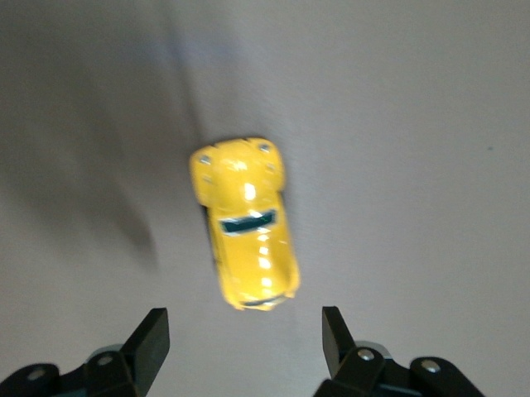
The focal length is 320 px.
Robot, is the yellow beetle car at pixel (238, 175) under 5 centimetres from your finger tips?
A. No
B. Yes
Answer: A
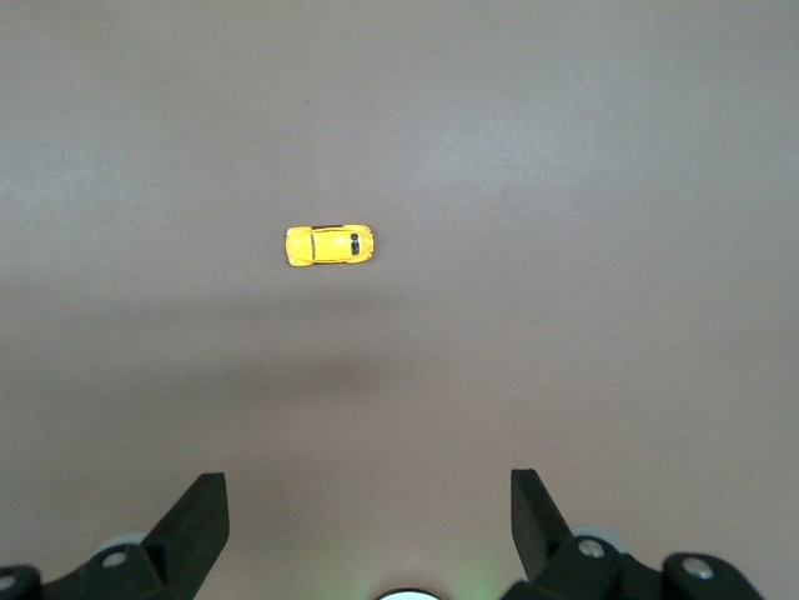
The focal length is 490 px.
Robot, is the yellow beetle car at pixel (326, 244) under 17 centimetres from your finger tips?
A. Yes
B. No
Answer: B
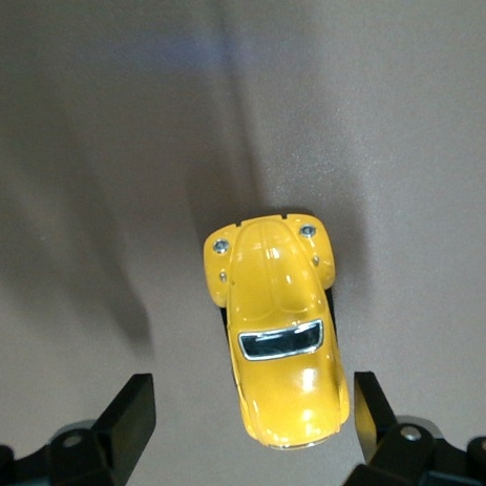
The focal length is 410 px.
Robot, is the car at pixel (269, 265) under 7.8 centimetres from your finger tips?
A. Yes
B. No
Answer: A
